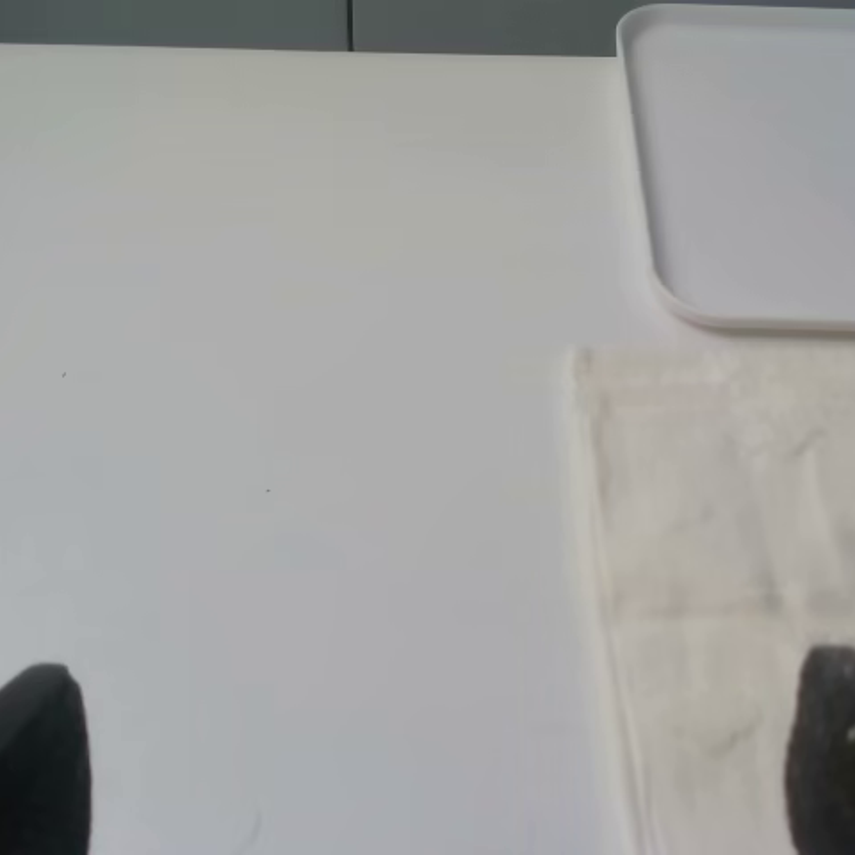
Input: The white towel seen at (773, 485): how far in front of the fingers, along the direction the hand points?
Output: 31.0 centimetres
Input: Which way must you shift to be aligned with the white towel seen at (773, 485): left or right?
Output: right
